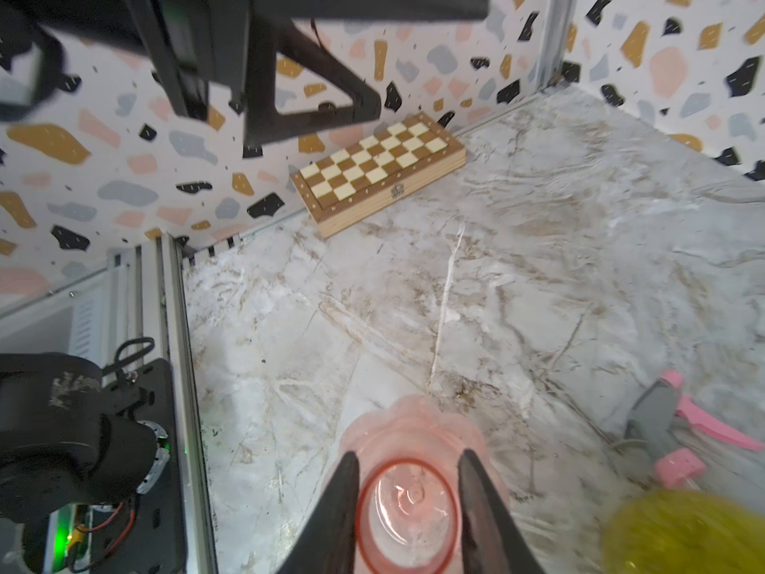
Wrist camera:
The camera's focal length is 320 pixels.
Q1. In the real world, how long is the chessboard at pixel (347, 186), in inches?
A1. That's around 9.4 inches.

